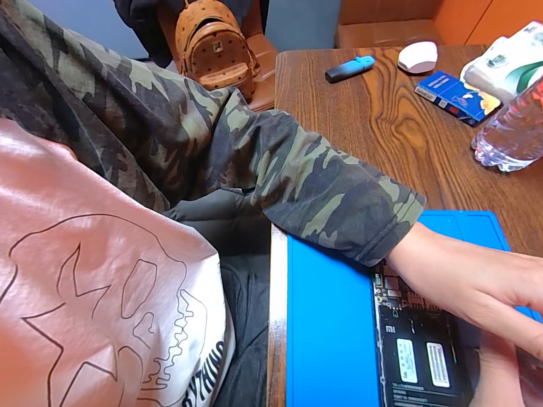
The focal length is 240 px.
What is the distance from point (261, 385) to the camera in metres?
0.339

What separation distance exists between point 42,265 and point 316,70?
1.448ft

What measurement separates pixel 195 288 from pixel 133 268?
111mm

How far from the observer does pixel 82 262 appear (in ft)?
0.688

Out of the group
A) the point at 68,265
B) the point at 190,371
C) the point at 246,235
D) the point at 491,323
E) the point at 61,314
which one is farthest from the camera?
the point at 246,235

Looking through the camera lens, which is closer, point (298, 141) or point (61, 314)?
point (61, 314)

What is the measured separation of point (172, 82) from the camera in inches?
9.72

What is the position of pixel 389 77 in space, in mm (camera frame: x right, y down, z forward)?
(196, -209, 392)

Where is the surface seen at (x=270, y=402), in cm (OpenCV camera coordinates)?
(-0.1, 16.7, 19.8)

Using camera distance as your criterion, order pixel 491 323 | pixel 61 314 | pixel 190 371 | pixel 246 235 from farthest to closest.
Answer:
pixel 246 235 → pixel 190 371 → pixel 61 314 → pixel 491 323

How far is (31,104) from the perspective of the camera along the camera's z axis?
149 millimetres

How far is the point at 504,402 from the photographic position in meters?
0.138

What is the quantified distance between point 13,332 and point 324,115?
38.8 centimetres

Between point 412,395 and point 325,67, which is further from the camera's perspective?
point 325,67

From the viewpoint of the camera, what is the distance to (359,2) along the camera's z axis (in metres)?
1.021

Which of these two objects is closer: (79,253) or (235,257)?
(79,253)

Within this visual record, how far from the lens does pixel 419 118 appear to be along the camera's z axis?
0.343m

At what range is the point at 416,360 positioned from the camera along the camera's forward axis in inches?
7.98

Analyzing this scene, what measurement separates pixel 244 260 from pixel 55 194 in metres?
0.432

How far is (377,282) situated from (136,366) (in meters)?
0.266

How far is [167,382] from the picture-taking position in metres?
0.309

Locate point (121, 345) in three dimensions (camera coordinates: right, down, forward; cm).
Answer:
(-15.6, 14.7, 24.4)

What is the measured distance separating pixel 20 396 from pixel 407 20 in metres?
1.541
